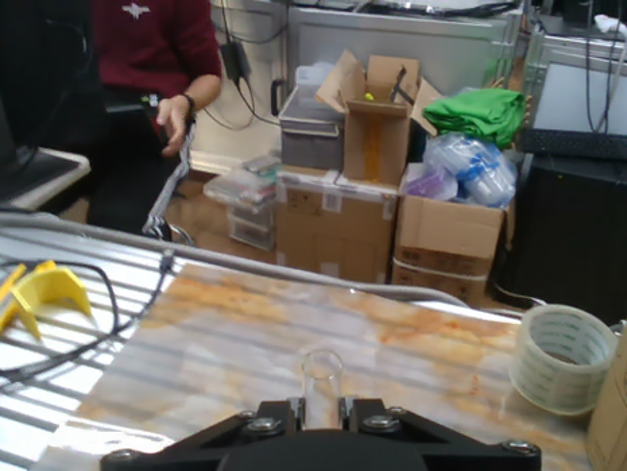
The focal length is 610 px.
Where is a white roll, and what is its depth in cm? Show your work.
Pixel: (566, 342)
Edges: (548, 410), (575, 309)
Span in the image = √((575 − 548)² + (410 − 309)²) = 105 px
Real span ≈ 10.8 cm
Distance from the camera = focal length × real span / span in the image = 610 × 10.8 / 105 = 62.7 cm
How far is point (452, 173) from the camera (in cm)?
171.3
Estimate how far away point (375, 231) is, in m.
1.883
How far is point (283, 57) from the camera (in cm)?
208.5
